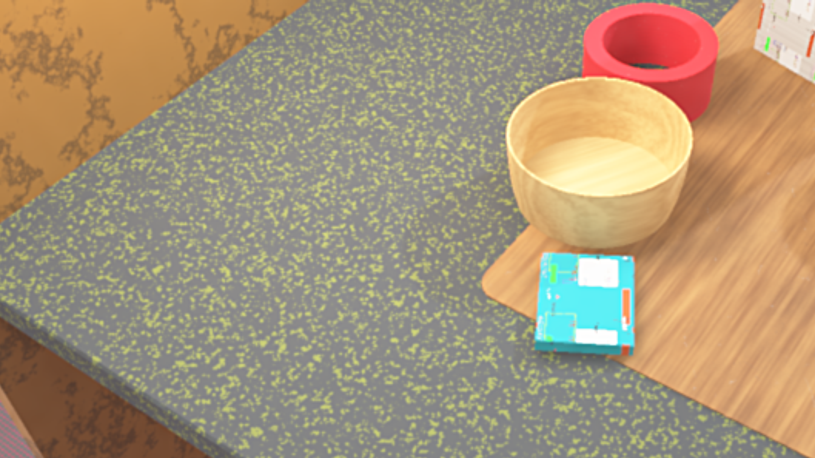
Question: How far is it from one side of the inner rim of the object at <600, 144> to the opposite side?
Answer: 12.5 centimeters

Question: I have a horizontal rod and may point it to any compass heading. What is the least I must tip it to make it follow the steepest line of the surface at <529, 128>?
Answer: 85 degrees

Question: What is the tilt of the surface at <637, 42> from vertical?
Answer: 0 degrees

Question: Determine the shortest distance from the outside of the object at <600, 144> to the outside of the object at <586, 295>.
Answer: 1.4 centimeters

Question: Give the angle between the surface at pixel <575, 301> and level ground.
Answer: 0 degrees

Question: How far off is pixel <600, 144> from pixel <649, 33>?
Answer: 11.9 centimeters

